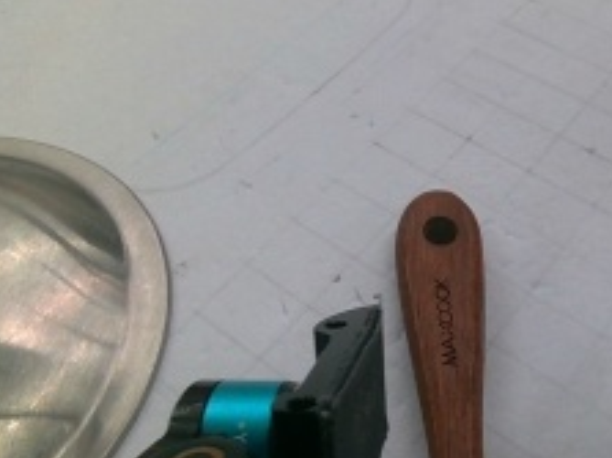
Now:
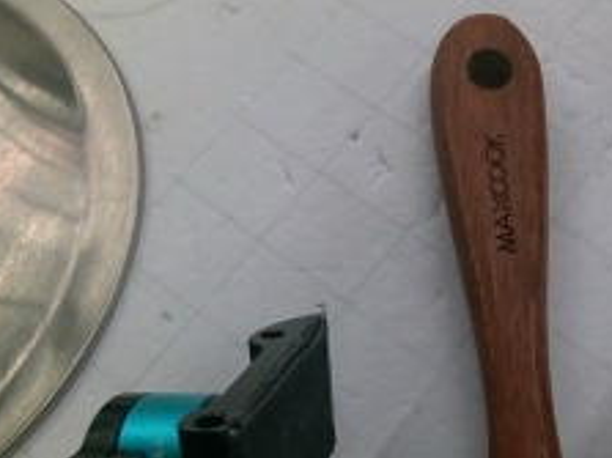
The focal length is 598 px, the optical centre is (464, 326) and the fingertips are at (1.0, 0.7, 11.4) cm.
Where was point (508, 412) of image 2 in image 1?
out of view
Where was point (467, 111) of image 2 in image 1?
[422, 261]
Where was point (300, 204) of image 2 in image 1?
[293, 331]
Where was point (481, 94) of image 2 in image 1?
[433, 249]
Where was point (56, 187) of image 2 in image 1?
[101, 321]
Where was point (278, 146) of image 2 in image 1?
[277, 287]
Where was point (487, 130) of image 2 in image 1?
[436, 275]
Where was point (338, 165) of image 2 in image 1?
[324, 301]
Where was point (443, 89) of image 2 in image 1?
[405, 244]
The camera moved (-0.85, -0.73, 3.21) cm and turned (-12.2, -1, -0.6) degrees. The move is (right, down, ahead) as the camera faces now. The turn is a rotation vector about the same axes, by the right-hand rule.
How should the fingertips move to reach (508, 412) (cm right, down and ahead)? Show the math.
In image 1: out of view, so can't triangulate
Depth by eye: about 9.4 cm
Right of the camera = (x - centre x) * depth / focal length = (508 - 464) * 9.4 / 598 = 0.7 cm
Down from the camera = (y - centre y) * depth / focal length = (412 - 326) * 9.4 / 598 = 1.4 cm
From the fingertips = (right, down, depth) - fingertips = (0.7, 1.4, 9.4) - (1.0, 0.7, 11.4) = (-0.3, 0.7, -2.0) cm
Between the fingers? yes
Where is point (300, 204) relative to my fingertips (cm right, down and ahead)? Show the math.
In image 1: (293, 331)
Lens distortion: small
With the camera's turn undone = (293, 331) rotated by (12.2, 1, 0.6) degrees = (301, 200)
Disparity in y = 200 - 204 = -4 px, too small to triangulate
Depth by eye: about 12.7 cm
Right of the camera = (x - centre x) * depth / focal length = (300 - 464) * 12.7 / 598 = -3.5 cm
Down from the camera = (y - centre y) * depth / focal length = (204 - 326) * 12.7 / 598 = -2.6 cm
From the fingertips = (right, down, depth) - fingertips = (-3.5, -2.6, 12.7) - (1.0, 0.7, 11.4) = (-4.5, -3.3, 1.3) cm
Between the fingers? no
